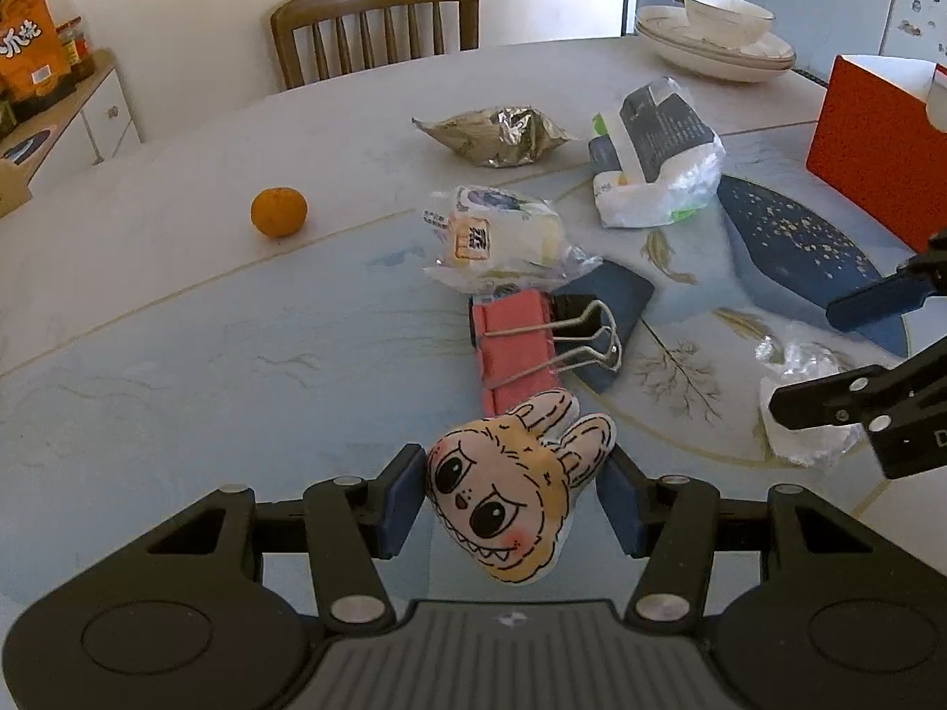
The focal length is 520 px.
Q1. Would the red box seen at x=912, y=161 get closer to the centre if the camera's view shifted left?
A1. no

Q2. Which of the toy or the pink clip could a straight wire from the camera reach only using the longer length?
A2. the pink clip

Q3. Suppose a radar at the camera lens pinged once. Would the echo off the toy arrive after the echo off the pink clip?
A3. no

Q4. Scanning the photo from top to bottom, do you reach the pink clip after the toy?
A4. no

